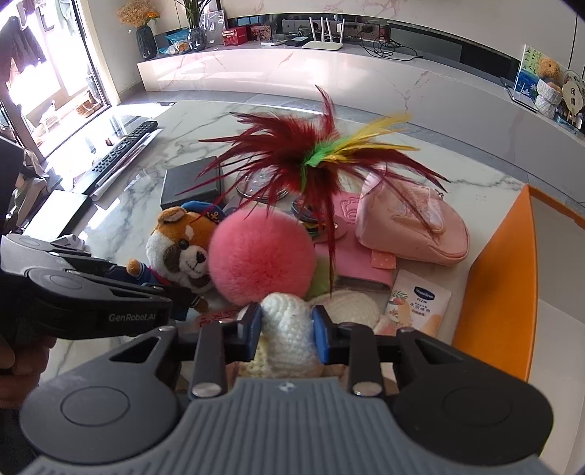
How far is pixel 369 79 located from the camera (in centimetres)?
111.1

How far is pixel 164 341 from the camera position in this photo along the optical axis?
0.076 m

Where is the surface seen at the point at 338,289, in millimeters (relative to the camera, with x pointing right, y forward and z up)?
(44, 232, -38)

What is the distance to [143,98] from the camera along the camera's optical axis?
1858mm

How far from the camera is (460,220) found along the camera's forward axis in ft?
0.759

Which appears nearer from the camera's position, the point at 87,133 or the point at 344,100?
the point at 344,100

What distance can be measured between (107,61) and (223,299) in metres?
2.626

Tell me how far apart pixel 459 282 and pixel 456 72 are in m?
1.299

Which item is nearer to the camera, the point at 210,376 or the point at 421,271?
the point at 210,376

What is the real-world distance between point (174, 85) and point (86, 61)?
1144 millimetres

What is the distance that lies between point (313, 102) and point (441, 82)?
0.687m

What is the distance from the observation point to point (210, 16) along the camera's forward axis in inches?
52.95

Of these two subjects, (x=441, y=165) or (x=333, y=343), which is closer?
(x=333, y=343)

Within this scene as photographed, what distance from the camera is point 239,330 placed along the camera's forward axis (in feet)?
0.304

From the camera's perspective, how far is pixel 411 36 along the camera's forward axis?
3.393 feet

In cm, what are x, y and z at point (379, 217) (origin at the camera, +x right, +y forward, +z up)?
(7.6, 21.5, 2.2)

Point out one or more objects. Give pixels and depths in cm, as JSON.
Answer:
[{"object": "white crochet toy", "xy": [289, 321], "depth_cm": 11.4}, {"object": "orange bin", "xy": [501, 274], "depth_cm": 14.7}, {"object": "plush animal", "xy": [179, 244], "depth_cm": 20.3}, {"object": "sachet", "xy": [416, 303], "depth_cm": 21.9}, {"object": "pink pouch", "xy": [409, 223], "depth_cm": 21.7}, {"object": "pink notebook", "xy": [358, 270], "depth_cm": 22.7}]

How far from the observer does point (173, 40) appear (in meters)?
1.492
